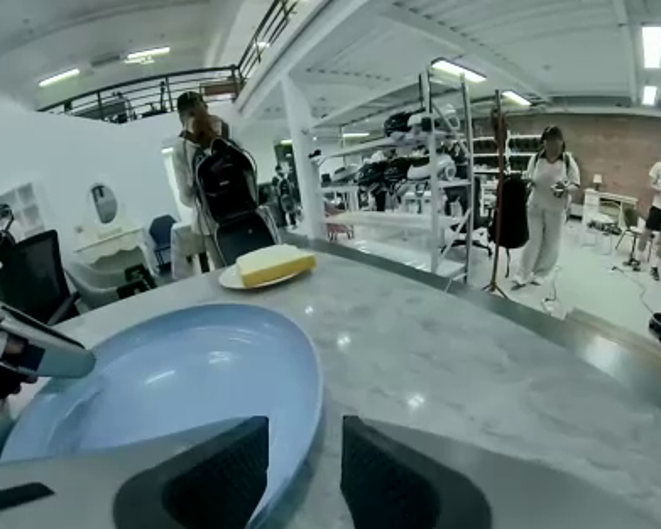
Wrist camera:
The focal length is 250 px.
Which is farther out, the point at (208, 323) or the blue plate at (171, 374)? The point at (208, 323) is the farther one.
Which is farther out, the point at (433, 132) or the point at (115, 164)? The point at (115, 164) is further away.
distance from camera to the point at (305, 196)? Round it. 348 cm.
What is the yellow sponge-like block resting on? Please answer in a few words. On a small white plate.
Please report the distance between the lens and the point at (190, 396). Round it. 17 cm, roughly.
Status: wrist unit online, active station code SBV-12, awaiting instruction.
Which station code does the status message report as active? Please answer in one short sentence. The active station code is SBV-12.
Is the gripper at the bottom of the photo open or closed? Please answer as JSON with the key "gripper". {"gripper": "open"}
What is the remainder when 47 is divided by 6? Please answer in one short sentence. The remainder is 5.
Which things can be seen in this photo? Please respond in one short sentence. The photo shows a large round dish, a yellow block on a small plate, a countertop, metal shelving, chairs, a mirror and several people.
